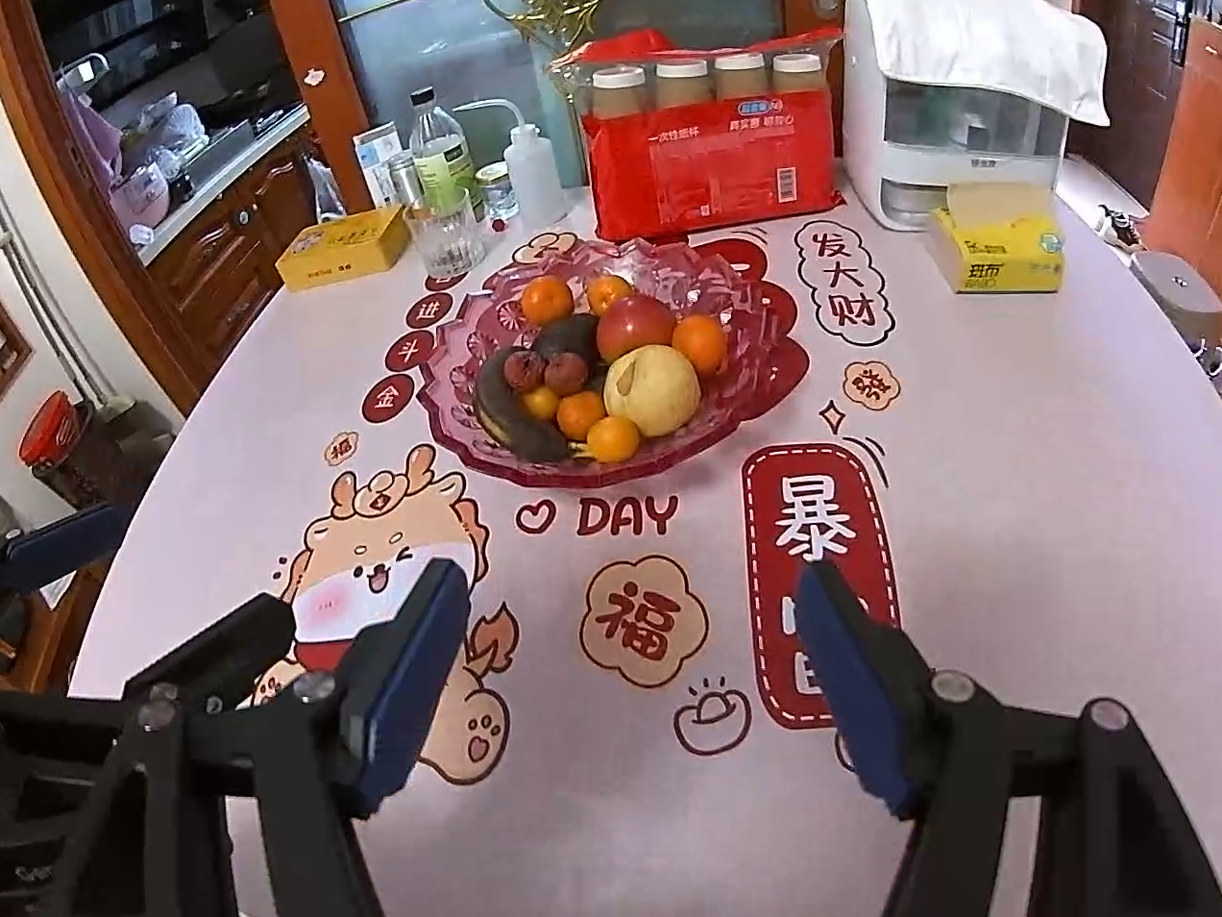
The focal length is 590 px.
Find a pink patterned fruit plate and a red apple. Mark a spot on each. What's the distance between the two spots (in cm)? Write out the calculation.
Pink patterned fruit plate: pixel (696, 282), depth ≈ 49.7 cm
Red apple: pixel (637, 321), depth ≈ 45.4 cm
Difference in the image plane ≈ 6.6 cm
Depth difference = 49.7 - 45.4 = 4.3 cm
Distance = sqrt(difference in the image plane^2 + depth difference^2) = sqrt(6.6^2 + 4.3^2) = 7.9 cm
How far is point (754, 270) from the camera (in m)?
0.59
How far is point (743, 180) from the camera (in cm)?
60.7
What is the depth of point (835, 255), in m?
0.59
